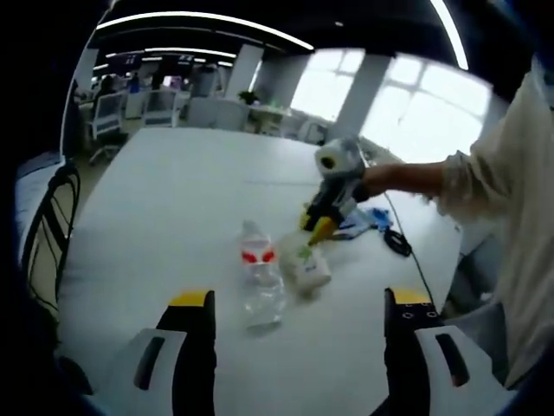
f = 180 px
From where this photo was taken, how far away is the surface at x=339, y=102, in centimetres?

295.6cm

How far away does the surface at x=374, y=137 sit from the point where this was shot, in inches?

99.8in

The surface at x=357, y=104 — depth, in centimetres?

266.8cm

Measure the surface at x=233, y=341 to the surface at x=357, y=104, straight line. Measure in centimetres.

343.6cm

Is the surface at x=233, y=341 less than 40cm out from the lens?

Yep

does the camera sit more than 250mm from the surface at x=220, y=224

Yep

